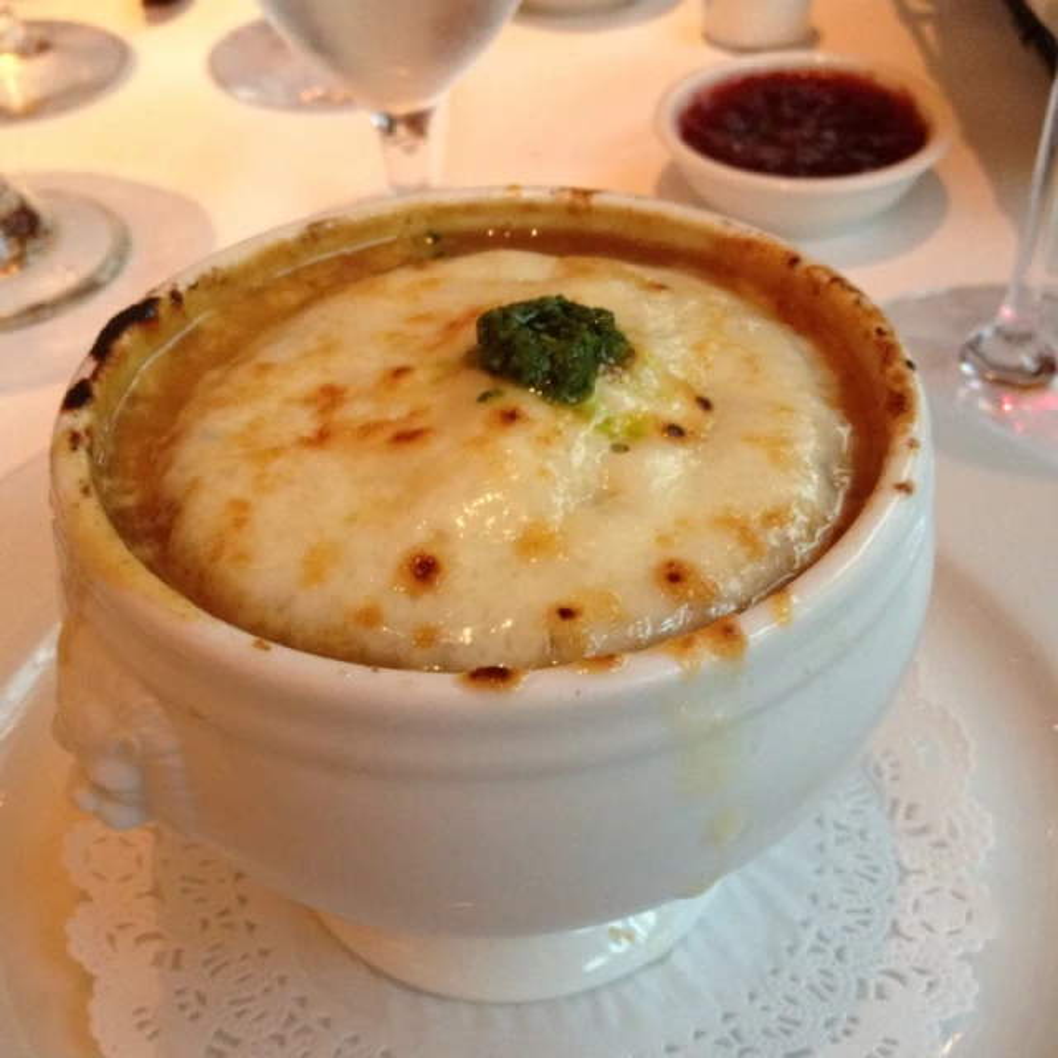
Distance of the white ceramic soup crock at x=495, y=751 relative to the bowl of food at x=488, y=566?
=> About 0.030 m.
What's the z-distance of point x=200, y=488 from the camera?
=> About 0.276 m.
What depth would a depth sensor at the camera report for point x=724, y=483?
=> About 0.268 m.
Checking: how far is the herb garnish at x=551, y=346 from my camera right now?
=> About 0.275 m.
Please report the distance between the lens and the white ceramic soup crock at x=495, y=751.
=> About 0.239 m.
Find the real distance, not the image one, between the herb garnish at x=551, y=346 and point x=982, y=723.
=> About 0.109 m.
